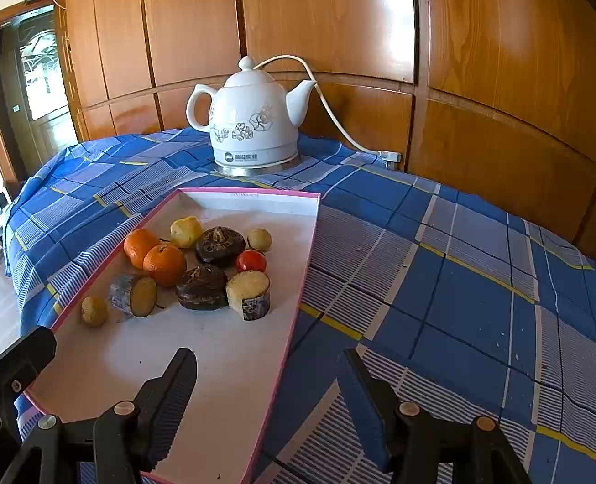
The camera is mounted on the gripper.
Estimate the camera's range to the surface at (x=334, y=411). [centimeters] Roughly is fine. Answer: Maybe 15 centimeters.
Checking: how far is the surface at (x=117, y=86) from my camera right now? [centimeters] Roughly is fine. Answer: It's about 80 centimeters away.
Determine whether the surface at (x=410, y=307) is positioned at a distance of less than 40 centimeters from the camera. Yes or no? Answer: yes
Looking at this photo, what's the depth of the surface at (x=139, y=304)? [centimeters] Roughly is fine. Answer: About 19 centimeters from the camera.
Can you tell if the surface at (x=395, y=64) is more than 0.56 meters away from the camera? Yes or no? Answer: no
